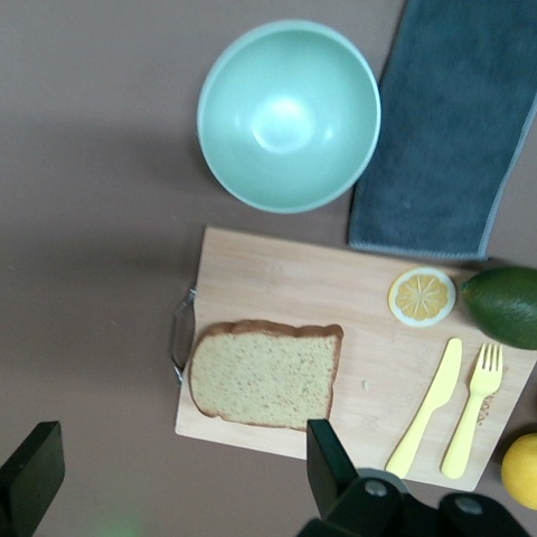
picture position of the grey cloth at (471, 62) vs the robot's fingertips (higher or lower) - higher
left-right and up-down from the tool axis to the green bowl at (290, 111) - right 8 cm, up 17 cm
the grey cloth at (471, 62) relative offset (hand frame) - right 21 cm, up 20 cm, forward 19 cm
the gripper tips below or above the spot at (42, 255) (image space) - below
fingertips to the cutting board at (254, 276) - right 5 cm, up 3 cm, forward 25 cm
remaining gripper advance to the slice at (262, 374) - 25 cm
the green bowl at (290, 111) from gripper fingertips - 28 cm
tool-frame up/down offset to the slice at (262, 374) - down 7 cm
